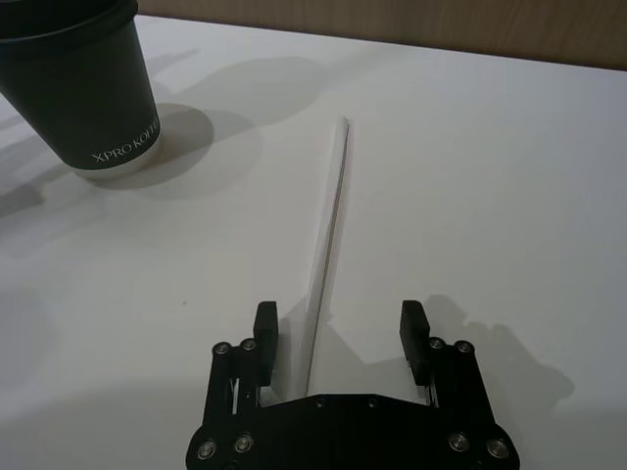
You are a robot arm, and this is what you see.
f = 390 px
Which of the spot at (473, 81) or the spot at (86, 446) is the shorter distance from the camera?
[A] the spot at (473, 81)
[B] the spot at (86, 446)
B

I need the actual distance from the spot at (86, 446) to the spot at (102, 229), not the on-screen one.
[A] 5 inches
[B] 8 inches
A

Report the depth value at the spot at (430, 58).
[A] 20 inches
[B] 9 inches
[C] 13 inches
C

Quick one: depth of the spot at (385, 195)?
[A] 9 inches
[B] 3 inches
[C] 6 inches
[D] 15 inches
A

Compute the norm of the vector from the spot at (216, 160) to the spot at (385, 195).
[A] 10 inches
[B] 43 inches
[C] 20 inches
[D] 4 inches
D

